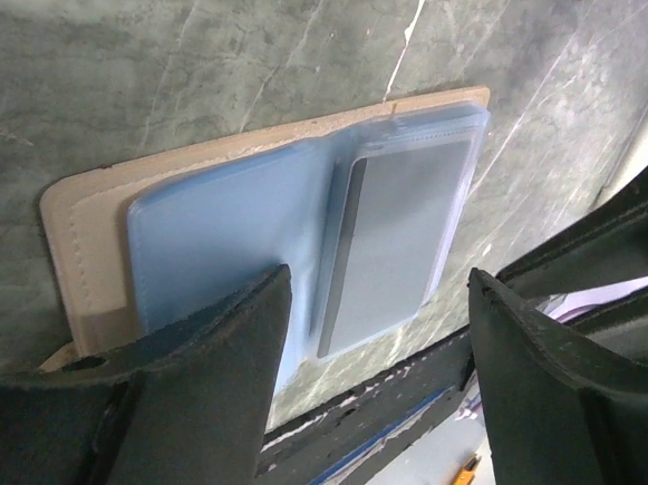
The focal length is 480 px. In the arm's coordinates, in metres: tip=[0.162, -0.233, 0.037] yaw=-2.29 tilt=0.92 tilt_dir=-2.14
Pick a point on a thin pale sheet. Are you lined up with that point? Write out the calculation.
Thin pale sheet: pixel (84, 203)
Spot straight below the gripper: (341, 254)
Error right in the picture ≈ -0.054 m
Error up in the picture ≈ 0.052 m
Picture right, in the arm's axes = (cos(yaw), sin(yaw)) = (cos(-2.29), sin(-2.29)) = (-0.659, -0.752)
Picture up, in the arm's axes = (-sin(yaw), cos(yaw)) = (0.752, -0.659)
Move = error right × picture right + error up × picture up = -0.054 × (-0.659, -0.752) + 0.052 × (0.752, -0.659) = (0.075, 0.006) m
Goal = tip + move = (0.162, -0.233) + (0.075, 0.006) = (0.237, -0.227) m
Length of the move = √(0.075² + 0.006²) = 0.075 m
Lined up (within 0.02 m)? 0.075 ≥ 0.02, so no
